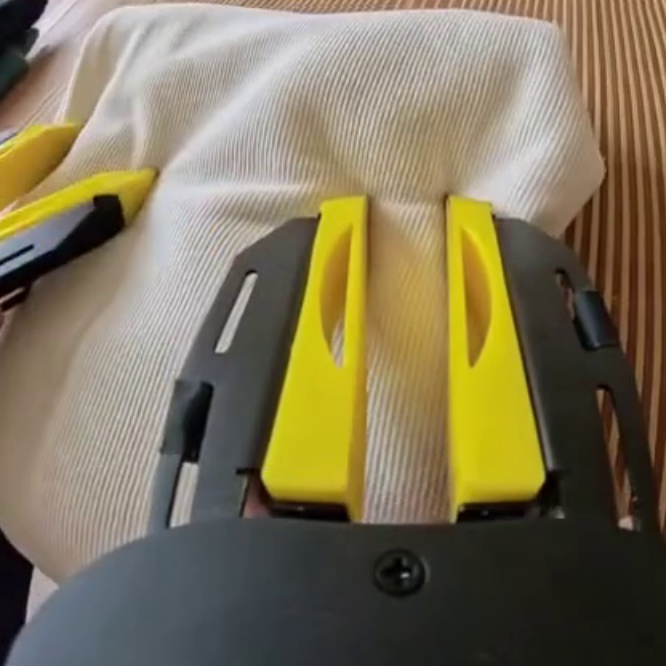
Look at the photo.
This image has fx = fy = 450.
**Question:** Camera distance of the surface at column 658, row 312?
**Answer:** Depth: 16.8 cm.

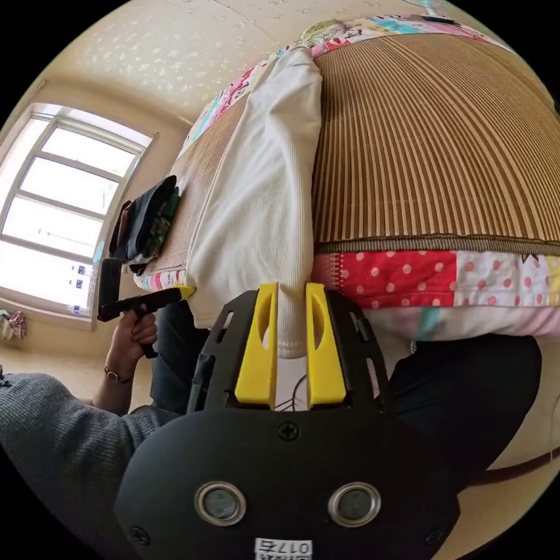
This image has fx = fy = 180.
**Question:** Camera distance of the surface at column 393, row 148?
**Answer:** Depth: 15.8 cm.

